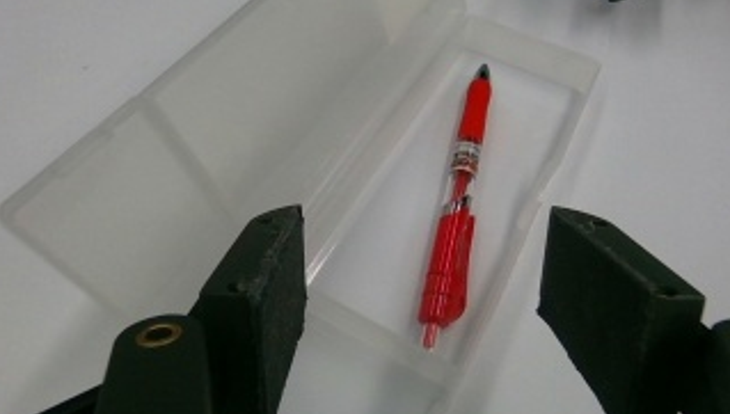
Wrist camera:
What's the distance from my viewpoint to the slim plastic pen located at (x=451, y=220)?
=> 0.197m
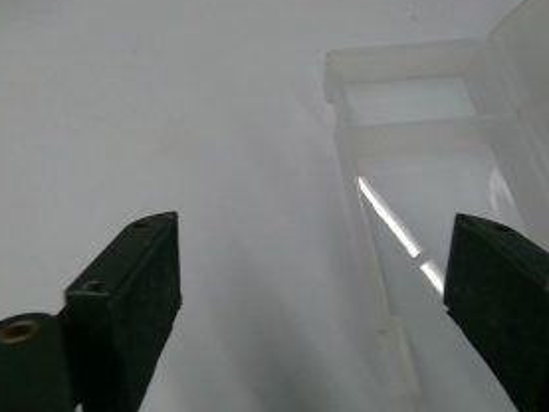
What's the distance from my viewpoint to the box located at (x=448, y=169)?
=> 0.185m
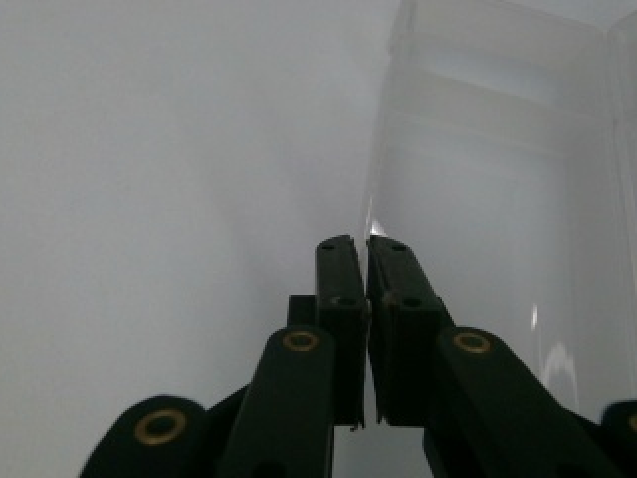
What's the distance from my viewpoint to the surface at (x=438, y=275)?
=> 0.110m
